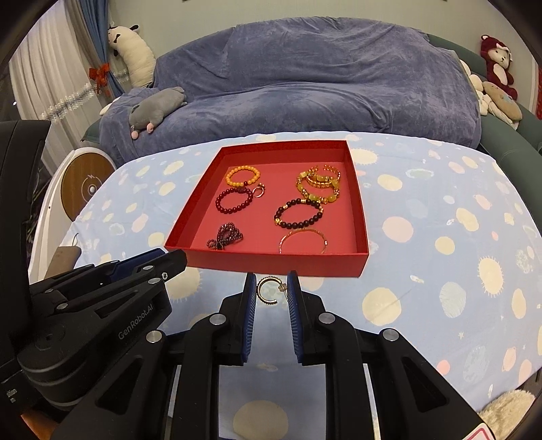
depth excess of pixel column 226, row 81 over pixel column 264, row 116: 28 cm
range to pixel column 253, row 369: 18 cm
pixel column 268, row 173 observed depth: 38 cm
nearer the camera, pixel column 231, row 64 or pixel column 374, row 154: pixel column 374, row 154
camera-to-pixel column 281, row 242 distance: 27 cm
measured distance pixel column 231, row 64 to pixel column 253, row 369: 150 cm
